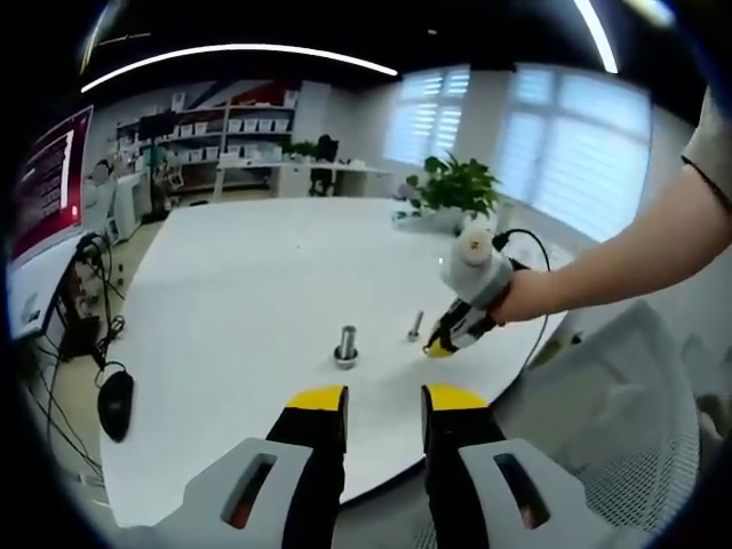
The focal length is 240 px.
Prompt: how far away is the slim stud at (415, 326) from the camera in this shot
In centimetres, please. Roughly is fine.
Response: 41 cm

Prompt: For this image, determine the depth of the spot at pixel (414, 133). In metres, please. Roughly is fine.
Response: 3.38 m

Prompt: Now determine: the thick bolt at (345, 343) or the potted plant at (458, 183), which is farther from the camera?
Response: The potted plant

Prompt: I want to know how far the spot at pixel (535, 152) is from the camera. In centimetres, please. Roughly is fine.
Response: 193 cm

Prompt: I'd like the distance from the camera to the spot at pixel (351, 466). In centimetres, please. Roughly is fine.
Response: 22 cm

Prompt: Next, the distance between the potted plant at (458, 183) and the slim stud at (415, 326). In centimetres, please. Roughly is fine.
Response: 77 cm

